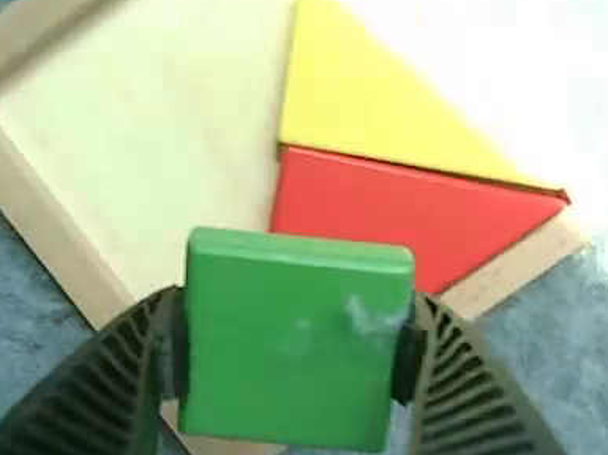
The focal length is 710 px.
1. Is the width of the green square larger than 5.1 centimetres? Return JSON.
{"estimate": false}
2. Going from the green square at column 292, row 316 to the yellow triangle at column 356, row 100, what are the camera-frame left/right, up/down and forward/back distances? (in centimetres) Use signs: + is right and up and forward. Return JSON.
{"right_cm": 1.5, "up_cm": 4.1, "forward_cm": 4.6}
